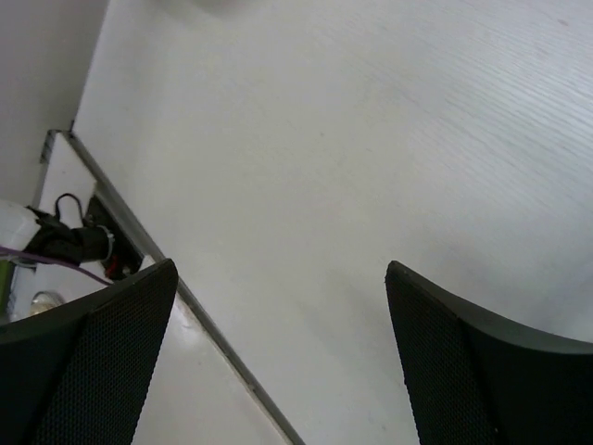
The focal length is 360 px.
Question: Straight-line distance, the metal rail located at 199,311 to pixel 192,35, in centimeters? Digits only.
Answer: 39.7

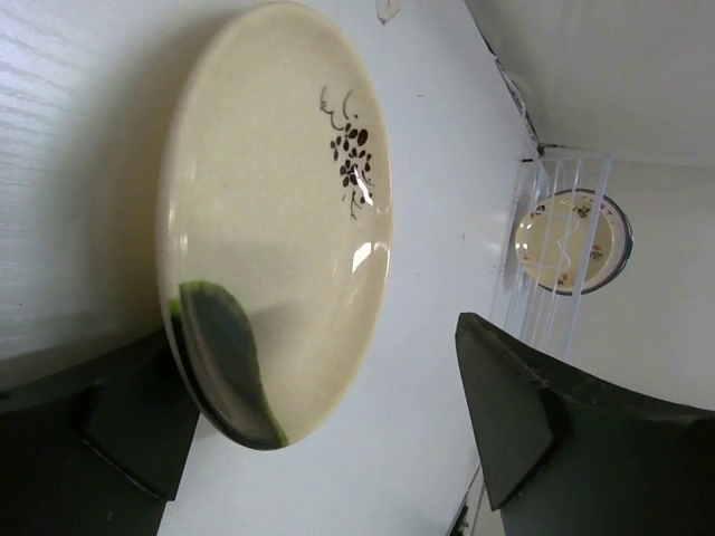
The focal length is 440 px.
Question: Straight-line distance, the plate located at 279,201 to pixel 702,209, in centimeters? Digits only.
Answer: 101.3

